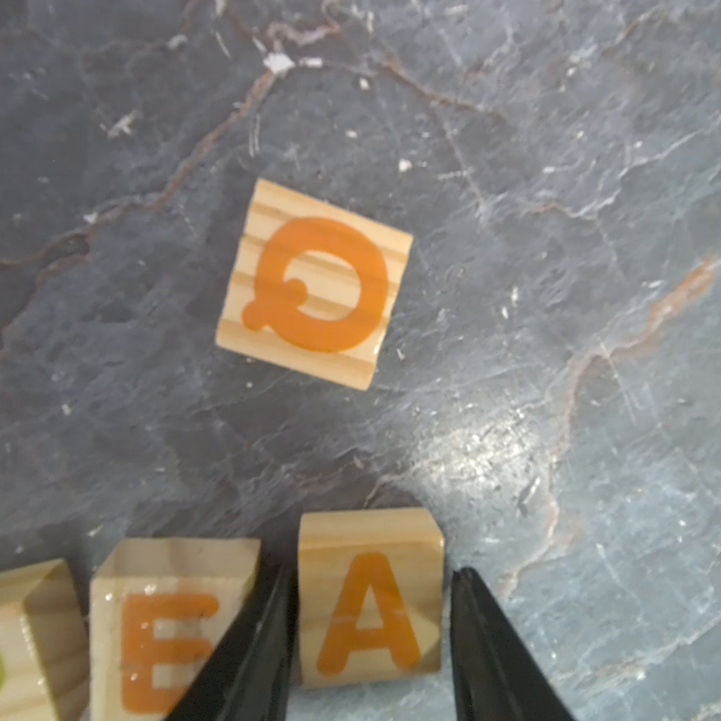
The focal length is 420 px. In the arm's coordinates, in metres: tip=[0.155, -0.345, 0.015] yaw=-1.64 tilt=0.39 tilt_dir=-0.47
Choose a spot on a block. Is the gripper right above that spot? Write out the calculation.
Block: at (370, 608)
Where the gripper would land: (368, 592)
Offset right in the image ~ -0.001 m
Offset up in the image ~ 0.004 m
Image right, in the arm's axes = (cos(yaw), sin(yaw)) = (cos(-1.64), sin(-1.64)) = (-0.069, -0.998)
Image up, in the arm's axes = (-sin(yaw), cos(yaw)) = (0.998, -0.069)
Move = offset right * image right + offset up * image up = -0.001 * (-0.069, -0.998) + 0.004 * (0.998, -0.069) = (0.004, 0.001) m
Goal = tip + move = (0.155, -0.345) + (0.004, 0.001) = (0.159, -0.344) m
Length of the move = sqrt(0.004**2 + 0.001**2) = 0.004 m
Lined up (within 0.02 m)? 0.004 < 0.02, so yes
